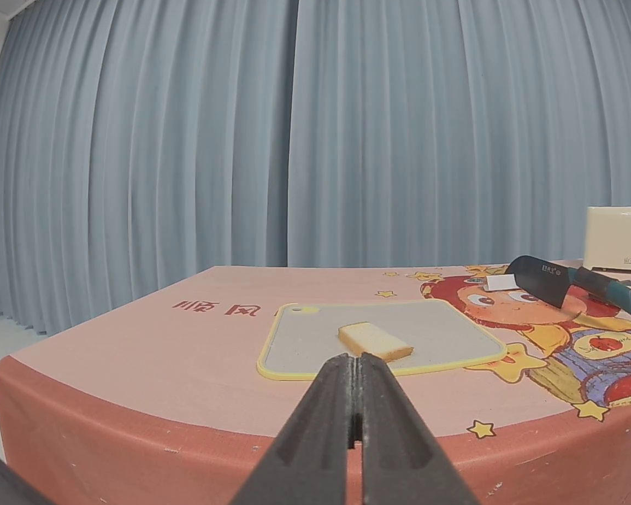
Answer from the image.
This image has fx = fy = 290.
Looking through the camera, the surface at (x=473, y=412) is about 7.3 inches away.
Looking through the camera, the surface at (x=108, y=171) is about 53.9 inches away.
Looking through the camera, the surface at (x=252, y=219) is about 49.5 inches away.
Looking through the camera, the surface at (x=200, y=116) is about 48.3 inches away.
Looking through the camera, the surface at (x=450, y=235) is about 44.9 inches away.
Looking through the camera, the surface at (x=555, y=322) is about 11.9 inches away.
